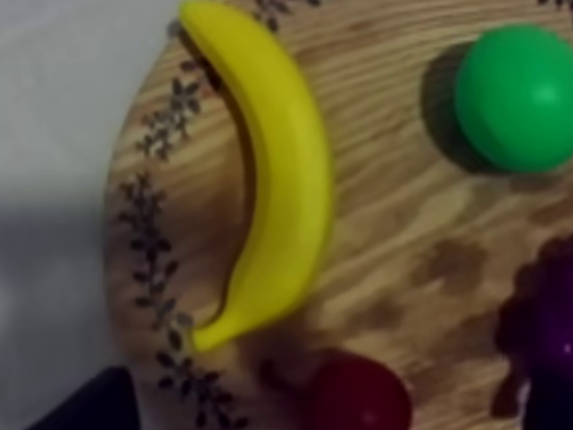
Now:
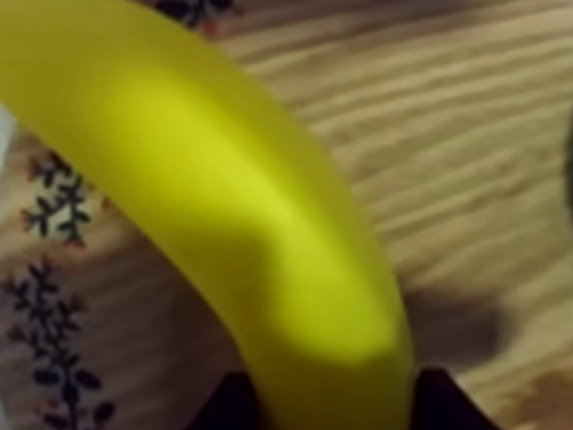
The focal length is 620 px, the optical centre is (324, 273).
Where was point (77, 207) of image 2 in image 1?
[166, 139]
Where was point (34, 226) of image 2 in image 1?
[141, 151]
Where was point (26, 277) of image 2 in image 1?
[133, 180]
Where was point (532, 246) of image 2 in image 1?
[412, 160]
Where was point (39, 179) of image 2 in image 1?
[146, 125]
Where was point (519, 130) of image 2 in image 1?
[391, 97]
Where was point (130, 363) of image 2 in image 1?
[190, 232]
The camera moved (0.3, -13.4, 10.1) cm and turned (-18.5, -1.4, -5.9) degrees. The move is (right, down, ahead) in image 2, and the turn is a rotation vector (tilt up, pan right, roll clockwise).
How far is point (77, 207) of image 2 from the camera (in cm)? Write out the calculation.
In image 1: (166, 139)
Lens distortion: too large to triangulate
Estimated depth ≈ 13.6 cm
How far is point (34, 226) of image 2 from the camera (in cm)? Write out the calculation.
In image 1: (141, 151)
Lens distortion: too large to triangulate
Estimated depth ≈ 13.5 cm
